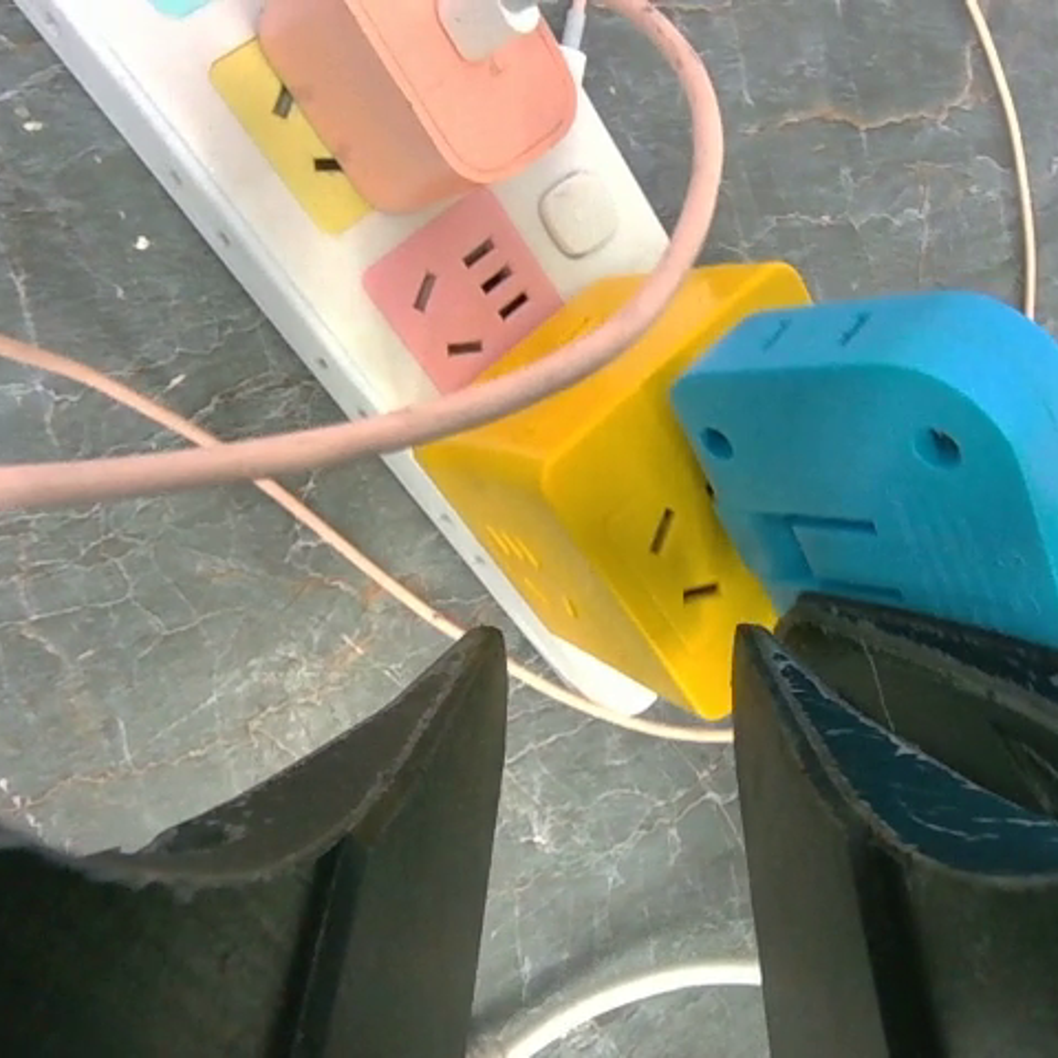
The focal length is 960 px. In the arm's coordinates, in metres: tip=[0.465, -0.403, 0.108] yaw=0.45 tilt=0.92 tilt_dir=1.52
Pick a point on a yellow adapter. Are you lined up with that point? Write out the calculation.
Yellow adapter: at (569, 479)
Where the gripper would land if lowered vertically: (507, 610)
Error right in the image ≈ -0.007 m (as if seen from straight overhead; perspective puts the point's pixel right of the landing spot)
Error up in the image ≈ 0.027 m
Image right, in the arm's axes = (cos(yaw), sin(yaw)) = (cos(0.45), sin(0.45)) = (0.900, 0.435)
Image up, in the arm's axes = (-sin(yaw), cos(yaw)) = (-0.435, 0.900)
Move = error right * image right + error up * image up = -0.007 * (0.900, 0.435) + 0.027 * (-0.435, 0.900) = (-0.018, 0.021) m
Target = tip + move = (0.465, -0.403) + (-0.018, 0.021) = (0.447, -0.382) m
Distance to move = sqrt((-0.018)^2 + 0.021^2) = 0.028 m
Lined up (within 0.02 m)? 0.028 >= 0.02, so no
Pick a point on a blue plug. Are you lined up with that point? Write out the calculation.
Blue plug: at (882, 413)
Where the gripper would land if lowered vertically: (507, 610)
Error right in the image ≈ 0.011 m
Error up in the image ≈ 0.037 m
Image right, in the arm's axes = (cos(yaw), sin(yaw)) = (cos(0.45), sin(0.45)) = (0.900, 0.435)
Image up, in the arm's axes = (-sin(yaw), cos(yaw)) = (-0.435, 0.900)
Move = error right * image right + error up * image up = 0.011 * (0.900, 0.435) + 0.037 * (-0.435, 0.900) = (-0.006, 0.038) m
Target = tip + move = (0.465, -0.403) + (-0.006, 0.038) = (0.459, -0.365) m
Distance to move = sqrt((-0.006)^2 + 0.038^2) = 0.038 m
Lined up (within 0.02 m)? 0.038 >= 0.02, so no
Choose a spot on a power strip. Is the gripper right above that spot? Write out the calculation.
Power strip: at (142, 49)
Where the gripper would land if lowered vertically: (507, 610)
Error right in the image ≈ -0.055 m
Error up in the image ≈ 0.098 m
Image right, in the arm's axes = (cos(yaw), sin(yaw)) = (cos(0.45), sin(0.45)) = (0.900, 0.435)
Image up, in the arm's axes = (-sin(yaw), cos(yaw)) = (-0.435, 0.900)
Move = error right * image right + error up * image up = -0.055 * (0.900, 0.435) + 0.098 * (-0.435, 0.900) = (-0.092, 0.064) m
Target = tip + move = (0.465, -0.403) + (-0.092, 0.064) = (0.373, -0.339) m
Distance to move = sqrt((-0.092)^2 + 0.064^2) = 0.112 m
Lined up (within 0.02 m)? 0.112 >= 0.02, so no
